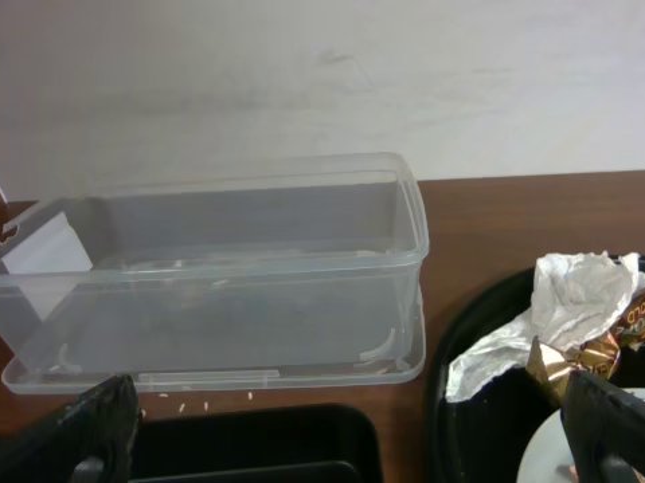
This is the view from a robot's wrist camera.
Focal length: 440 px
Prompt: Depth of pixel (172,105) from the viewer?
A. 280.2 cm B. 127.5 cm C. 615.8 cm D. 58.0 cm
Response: D

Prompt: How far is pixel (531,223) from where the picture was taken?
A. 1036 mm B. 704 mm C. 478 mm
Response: C

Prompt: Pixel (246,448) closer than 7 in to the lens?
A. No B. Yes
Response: A

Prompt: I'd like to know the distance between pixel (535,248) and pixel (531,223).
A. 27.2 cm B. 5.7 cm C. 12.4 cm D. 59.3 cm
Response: B

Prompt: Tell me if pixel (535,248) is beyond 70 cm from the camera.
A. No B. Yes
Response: A

